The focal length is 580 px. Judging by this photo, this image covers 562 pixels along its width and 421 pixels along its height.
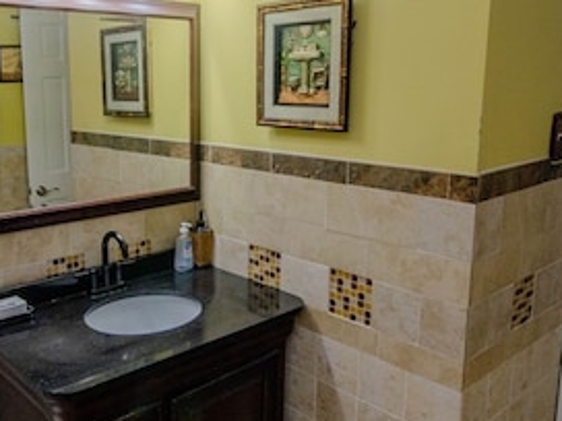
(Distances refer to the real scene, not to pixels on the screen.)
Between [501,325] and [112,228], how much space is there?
4.05 feet

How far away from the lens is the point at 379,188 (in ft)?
5.80

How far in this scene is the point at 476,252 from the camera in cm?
165

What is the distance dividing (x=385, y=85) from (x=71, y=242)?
3.61 ft

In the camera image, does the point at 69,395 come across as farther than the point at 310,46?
No

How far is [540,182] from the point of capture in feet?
6.23

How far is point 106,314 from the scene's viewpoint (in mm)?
1821

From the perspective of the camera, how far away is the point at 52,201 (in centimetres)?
178

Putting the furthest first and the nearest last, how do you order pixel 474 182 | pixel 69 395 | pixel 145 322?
pixel 145 322 → pixel 474 182 → pixel 69 395

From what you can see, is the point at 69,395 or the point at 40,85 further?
the point at 40,85

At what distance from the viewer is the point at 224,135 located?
2.14 m

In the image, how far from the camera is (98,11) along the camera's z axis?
1809 mm

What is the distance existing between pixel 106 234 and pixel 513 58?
1.32m

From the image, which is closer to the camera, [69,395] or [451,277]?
[69,395]

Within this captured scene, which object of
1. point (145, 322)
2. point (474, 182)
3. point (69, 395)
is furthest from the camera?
point (145, 322)

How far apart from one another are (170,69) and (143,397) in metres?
1.15

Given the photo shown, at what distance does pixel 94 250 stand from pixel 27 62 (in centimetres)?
68

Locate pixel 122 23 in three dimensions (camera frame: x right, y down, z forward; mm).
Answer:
(-550, -649, 1913)

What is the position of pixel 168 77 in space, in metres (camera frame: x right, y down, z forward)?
(-0.42, -0.49, 2.08)

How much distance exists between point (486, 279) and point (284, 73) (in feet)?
2.74

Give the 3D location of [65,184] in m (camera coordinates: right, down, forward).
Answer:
(-0.71, -0.08, 1.81)

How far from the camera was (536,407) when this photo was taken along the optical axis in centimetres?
216

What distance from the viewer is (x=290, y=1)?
1848mm
